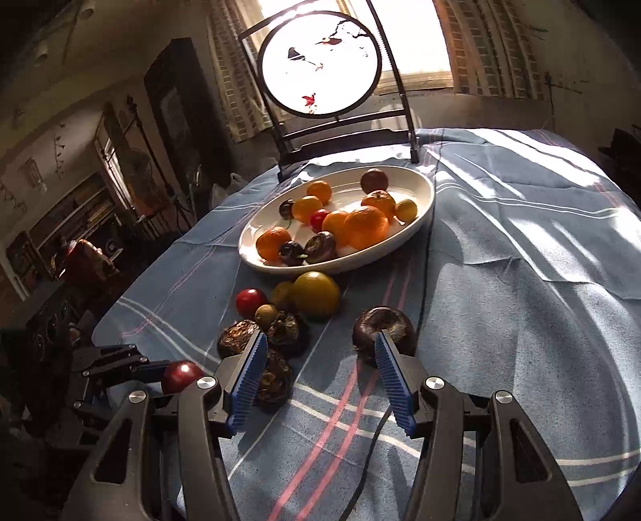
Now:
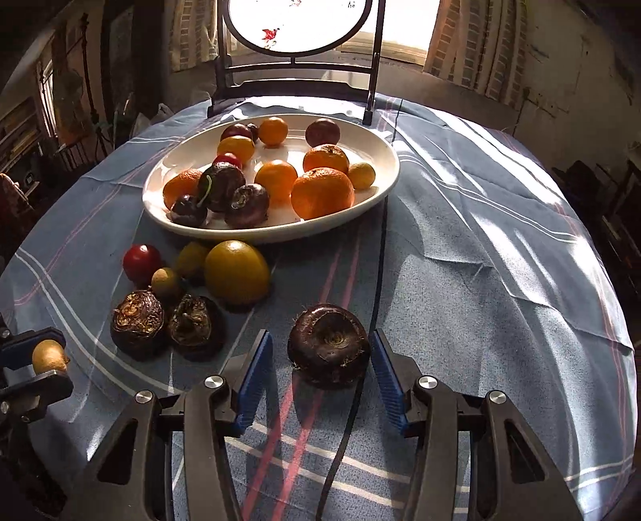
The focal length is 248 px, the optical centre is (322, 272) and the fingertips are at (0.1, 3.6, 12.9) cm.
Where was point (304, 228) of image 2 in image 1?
[362, 257]
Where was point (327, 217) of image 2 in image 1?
[377, 245]
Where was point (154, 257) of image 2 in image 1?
[261, 297]
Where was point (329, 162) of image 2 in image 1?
[377, 205]
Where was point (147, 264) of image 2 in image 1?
[255, 302]
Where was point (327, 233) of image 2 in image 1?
[383, 260]
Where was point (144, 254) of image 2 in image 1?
[252, 296]
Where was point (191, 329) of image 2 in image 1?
[284, 332]
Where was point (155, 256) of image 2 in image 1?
[262, 296]
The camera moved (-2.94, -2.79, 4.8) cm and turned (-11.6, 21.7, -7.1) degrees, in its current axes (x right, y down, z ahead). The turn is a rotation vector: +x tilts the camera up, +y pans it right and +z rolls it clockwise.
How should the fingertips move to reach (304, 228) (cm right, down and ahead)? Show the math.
Same point in image 1: (362, 257)
Lens distortion: small
With the camera's turn undone = (362, 257) rotated by (11.6, -21.7, 7.1) degrees = (271, 204)
Shift in x = 271 - 304 = -33 px
Pixels from centre = 271 - 322 = -51 px
Depth = (focal length * move right - pixels from centre * move ahead) / shift = (248 * (-2.94) - (-51) * 4.8) / (-33) = (-729.12 - (-244.8)) / (-33) = -484.32 / (-33) = 14.7 cm
Right of the camera = (x - centre x) * depth / focal length = (304 - 322) * 14.7 / 248 = -1.1 cm
Down from the camera = (y - centre y) * depth / focal length = (228 - 272) * 14.7 / 248 = -2.6 cm
From the fingertips = (right, down, depth) - fingertips = (-1.1, -2.6, 14.7) - (0.1, 3.6, 12.9) = (-1.2, -6.2, 1.8) cm
If I closed now, would that point be between the fingertips? no
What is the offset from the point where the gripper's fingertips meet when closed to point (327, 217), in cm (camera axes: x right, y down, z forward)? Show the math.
Same point in image 1: (377, 245)
Lens distortion: small
With the camera's turn undone = (377, 245) rotated by (11.6, -21.7, 7.1) degrees = (288, 194)
Shift in x = 288 - 327 = -39 px
Pixels from centre = 288 - 322 = -34 px
Depth = (focal length * move right - pixels from centre * move ahead) / shift = (248 * (-2.94) - (-34) * 4.8) / (-39) = (-729.12 - (-163.2)) / (-39) = -565.92 / (-39) = 14.5 cm
Right of the camera = (x - centre x) * depth / focal length = (327 - 322) * 14.5 / 248 = 0.3 cm
Down from the camera = (y - centre y) * depth / focal length = (217 - 272) * 14.5 / 248 = -3.2 cm
From the fingertips = (right, down, depth) - fingertips = (0.3, -3.2, 14.5) - (0.1, 3.6, 12.9) = (0.2, -6.8, 1.6) cm
If I closed now, would that point be between the fingertips? no
